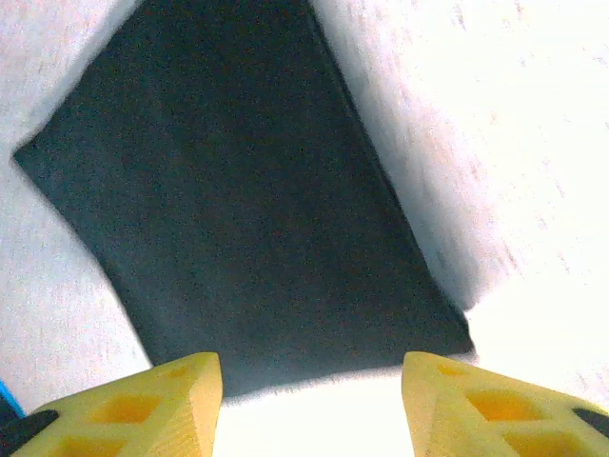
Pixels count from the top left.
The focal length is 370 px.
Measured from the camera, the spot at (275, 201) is 214 millimeters away.
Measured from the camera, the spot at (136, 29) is 206 millimeters away.
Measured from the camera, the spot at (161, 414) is 63 millimeters away.
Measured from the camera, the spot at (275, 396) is 298 millimeters away.
